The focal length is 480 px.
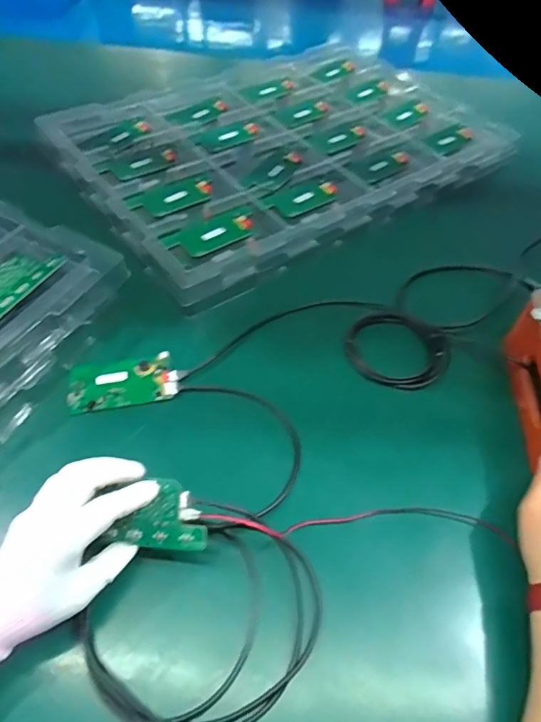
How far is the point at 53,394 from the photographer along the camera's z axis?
0.513 m

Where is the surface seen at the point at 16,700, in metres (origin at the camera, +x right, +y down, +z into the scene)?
(-0.184, 0.246, 0.348)

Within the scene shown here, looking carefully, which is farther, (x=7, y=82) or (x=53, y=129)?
(x=7, y=82)

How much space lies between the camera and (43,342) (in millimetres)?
489

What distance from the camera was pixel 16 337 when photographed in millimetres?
481

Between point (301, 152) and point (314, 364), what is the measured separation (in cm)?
39.4

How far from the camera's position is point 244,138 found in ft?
2.621

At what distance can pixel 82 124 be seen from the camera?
76.0 centimetres

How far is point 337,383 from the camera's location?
1.776 feet

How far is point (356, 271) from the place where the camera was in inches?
30.45

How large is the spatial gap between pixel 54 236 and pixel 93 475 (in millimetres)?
358

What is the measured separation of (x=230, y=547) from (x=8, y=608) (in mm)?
173

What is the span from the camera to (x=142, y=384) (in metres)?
0.519

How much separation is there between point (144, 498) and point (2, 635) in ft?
0.412

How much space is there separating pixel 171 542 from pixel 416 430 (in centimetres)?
27.0

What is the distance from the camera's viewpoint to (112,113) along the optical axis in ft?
2.542

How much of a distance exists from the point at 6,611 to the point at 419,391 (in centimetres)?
42.6

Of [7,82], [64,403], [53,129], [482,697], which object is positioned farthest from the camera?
[7,82]

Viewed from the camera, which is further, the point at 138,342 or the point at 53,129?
the point at 53,129

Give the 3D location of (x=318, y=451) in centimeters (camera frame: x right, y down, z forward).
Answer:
(4.9, 9.2, 48.7)

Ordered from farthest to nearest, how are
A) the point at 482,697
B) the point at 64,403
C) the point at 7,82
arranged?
the point at 7,82, the point at 64,403, the point at 482,697

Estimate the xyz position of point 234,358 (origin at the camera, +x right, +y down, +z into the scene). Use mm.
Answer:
(-41, -3, 548)
